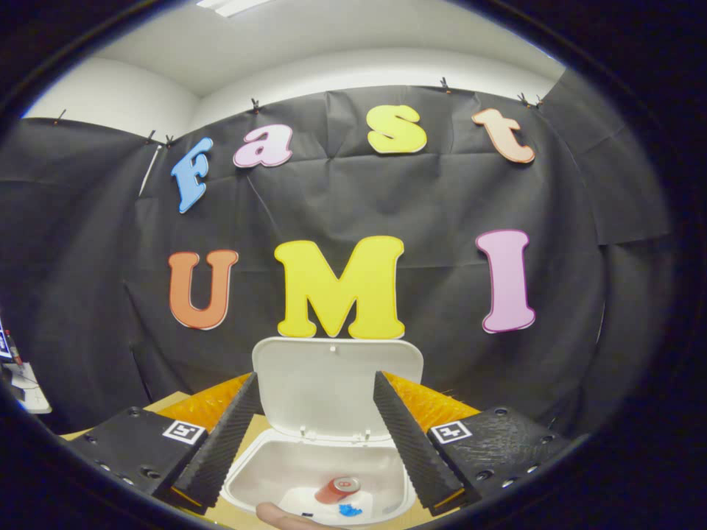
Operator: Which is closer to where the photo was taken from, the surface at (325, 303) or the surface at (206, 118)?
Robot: the surface at (325, 303)
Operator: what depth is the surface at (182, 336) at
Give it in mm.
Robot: ~628 millimeters
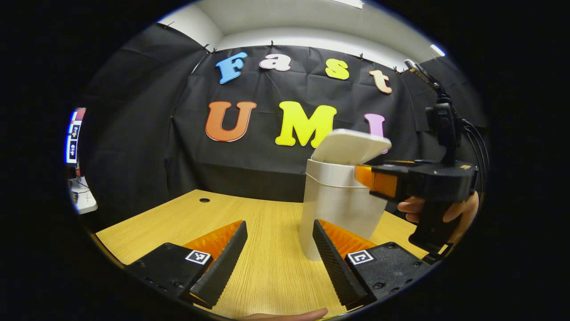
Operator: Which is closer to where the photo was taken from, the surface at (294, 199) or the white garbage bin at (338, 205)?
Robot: the white garbage bin at (338, 205)
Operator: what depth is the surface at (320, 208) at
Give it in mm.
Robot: ~253 millimeters
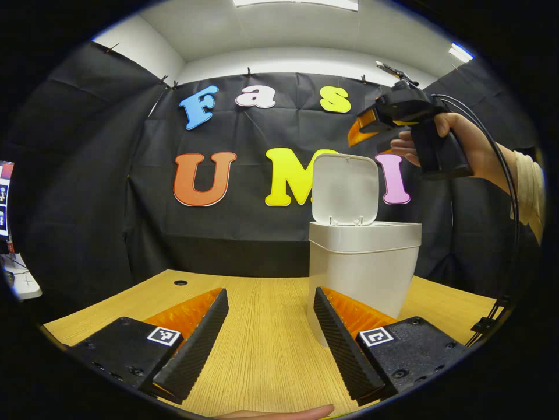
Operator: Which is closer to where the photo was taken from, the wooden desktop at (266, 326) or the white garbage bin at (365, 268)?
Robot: the white garbage bin
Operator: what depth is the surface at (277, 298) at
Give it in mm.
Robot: ~502 millimeters
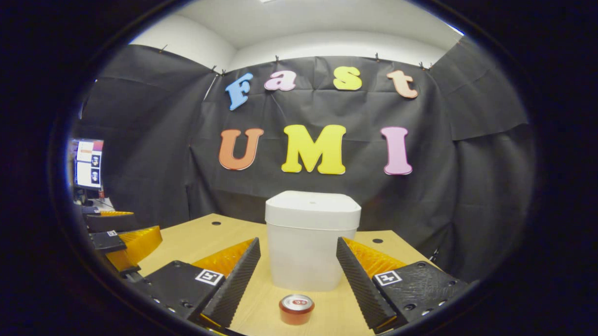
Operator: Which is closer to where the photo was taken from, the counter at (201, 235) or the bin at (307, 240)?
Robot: the bin
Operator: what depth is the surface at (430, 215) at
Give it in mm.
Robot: ~625 millimeters
